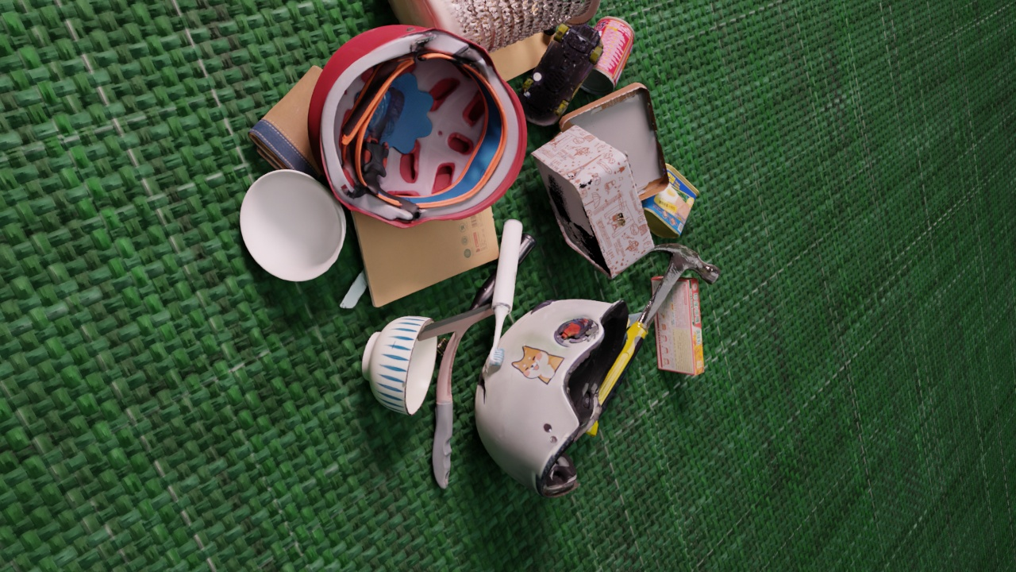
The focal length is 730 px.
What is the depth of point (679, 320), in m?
1.168
